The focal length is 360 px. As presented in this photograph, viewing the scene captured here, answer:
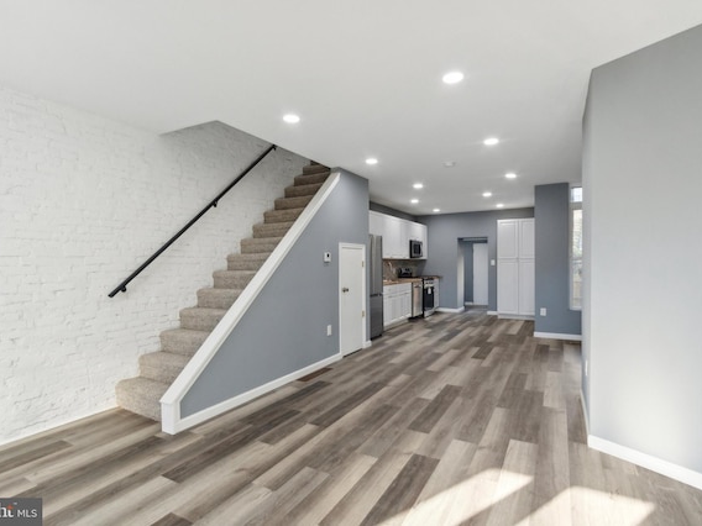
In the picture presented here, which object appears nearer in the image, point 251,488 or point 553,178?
point 251,488

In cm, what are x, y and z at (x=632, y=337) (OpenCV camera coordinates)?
(189, 50, 244)

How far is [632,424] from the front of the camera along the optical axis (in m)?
2.47

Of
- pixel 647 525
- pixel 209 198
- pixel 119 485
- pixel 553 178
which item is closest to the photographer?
pixel 647 525

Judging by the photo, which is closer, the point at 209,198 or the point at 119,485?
the point at 119,485

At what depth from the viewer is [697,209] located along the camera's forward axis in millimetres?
2174

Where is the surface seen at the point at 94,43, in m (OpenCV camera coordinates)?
(-1.57, -1.35, 2.24)

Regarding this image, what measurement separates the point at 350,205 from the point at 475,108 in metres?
2.56

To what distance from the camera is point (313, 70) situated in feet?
8.42

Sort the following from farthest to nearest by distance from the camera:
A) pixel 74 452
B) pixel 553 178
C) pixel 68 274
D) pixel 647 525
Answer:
pixel 553 178 > pixel 68 274 > pixel 74 452 > pixel 647 525

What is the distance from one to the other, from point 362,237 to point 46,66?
13.4 feet

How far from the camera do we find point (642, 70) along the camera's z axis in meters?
2.39

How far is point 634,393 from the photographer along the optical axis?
7.99ft

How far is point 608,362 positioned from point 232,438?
2.84m

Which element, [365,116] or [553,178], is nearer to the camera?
[365,116]

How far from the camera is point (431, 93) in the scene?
114 inches

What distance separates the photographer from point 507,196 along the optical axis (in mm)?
7430

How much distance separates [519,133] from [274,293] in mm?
3104

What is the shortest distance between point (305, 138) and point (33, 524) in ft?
11.8

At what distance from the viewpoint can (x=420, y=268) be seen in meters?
10.0

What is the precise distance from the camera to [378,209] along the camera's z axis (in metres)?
8.40

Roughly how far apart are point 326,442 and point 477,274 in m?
9.10

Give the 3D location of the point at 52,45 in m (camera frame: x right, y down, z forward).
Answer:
(-1.84, -1.35, 2.26)
